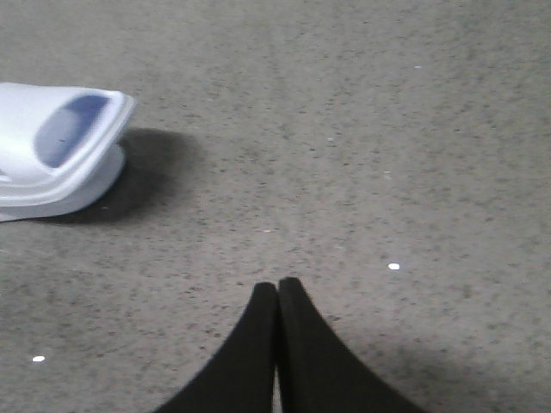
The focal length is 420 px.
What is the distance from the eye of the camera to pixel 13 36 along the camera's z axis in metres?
0.555

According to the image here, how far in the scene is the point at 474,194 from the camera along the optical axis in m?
0.274

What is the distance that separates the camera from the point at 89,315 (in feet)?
0.926

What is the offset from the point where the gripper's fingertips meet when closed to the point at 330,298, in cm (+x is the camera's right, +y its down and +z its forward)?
(3.0, 2.9, 13.7)

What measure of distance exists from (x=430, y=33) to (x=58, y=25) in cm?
45.4

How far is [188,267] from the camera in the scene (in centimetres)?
28.8

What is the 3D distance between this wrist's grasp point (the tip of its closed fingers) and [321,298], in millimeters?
143

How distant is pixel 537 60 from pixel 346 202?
0.192 metres

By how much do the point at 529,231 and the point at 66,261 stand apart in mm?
312

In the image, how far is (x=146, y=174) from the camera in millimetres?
350

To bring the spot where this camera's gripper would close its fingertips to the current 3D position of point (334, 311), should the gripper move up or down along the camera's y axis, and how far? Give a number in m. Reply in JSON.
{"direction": "down", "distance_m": 0.035}

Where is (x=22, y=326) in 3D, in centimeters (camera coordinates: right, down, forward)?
(-17.3, 8.7, 28.8)

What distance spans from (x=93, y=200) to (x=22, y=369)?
0.407 feet

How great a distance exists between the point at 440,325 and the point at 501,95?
0.614ft

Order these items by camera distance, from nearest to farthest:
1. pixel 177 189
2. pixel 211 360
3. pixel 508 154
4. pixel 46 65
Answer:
1. pixel 211 360
2. pixel 508 154
3. pixel 177 189
4. pixel 46 65

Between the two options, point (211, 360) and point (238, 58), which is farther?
point (238, 58)

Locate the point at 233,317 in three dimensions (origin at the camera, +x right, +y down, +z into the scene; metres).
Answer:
(-0.028, 0.074, 0.260)

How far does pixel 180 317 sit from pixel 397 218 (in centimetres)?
15.3

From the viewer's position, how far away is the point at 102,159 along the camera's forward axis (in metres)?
0.262

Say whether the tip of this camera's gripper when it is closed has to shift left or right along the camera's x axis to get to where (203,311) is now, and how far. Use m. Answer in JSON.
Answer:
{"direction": "left", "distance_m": 0.048}

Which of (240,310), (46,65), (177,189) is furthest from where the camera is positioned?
(46,65)

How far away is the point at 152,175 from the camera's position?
0.347 metres

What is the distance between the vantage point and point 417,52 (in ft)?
1.197

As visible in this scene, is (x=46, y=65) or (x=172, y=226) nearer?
(x=172, y=226)

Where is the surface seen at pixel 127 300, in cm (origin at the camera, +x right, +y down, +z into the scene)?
(-10.1, 6.9, 28.2)

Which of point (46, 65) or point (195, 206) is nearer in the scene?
point (195, 206)

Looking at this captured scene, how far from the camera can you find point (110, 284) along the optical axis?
293 millimetres
